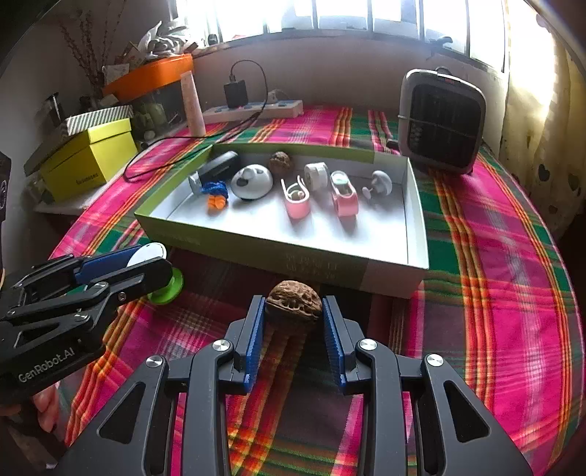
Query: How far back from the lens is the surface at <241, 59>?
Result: 457 millimeters
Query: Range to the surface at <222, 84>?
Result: 515 millimeters
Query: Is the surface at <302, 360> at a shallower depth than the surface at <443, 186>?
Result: Yep
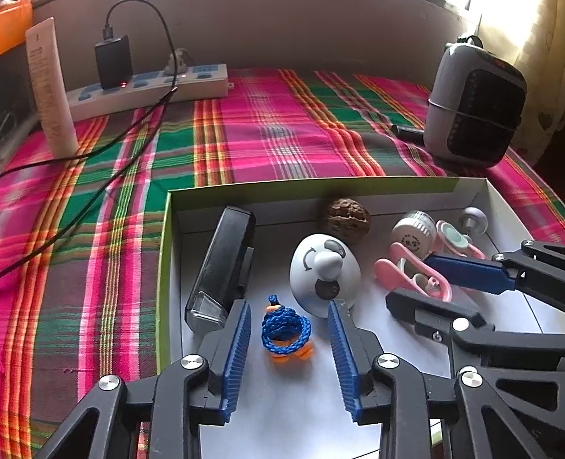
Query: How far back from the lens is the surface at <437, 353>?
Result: 128 millimeters
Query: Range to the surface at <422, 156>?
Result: 264 millimeters
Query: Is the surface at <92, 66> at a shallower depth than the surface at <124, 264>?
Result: Nope
